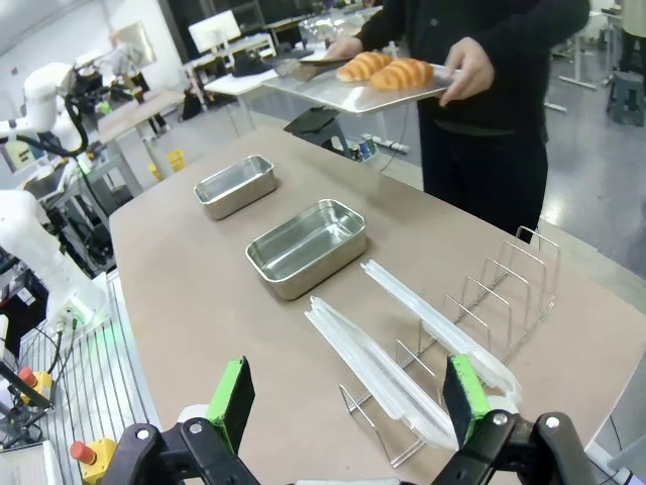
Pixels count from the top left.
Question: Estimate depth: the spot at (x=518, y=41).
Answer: 16.5 inches

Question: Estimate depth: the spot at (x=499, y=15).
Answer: 17.7 inches

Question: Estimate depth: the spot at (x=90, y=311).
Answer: 33.7 inches

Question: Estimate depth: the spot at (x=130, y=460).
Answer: 3.0 inches

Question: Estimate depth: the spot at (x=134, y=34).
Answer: 174.3 inches

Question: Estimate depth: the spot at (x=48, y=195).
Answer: 74.8 inches

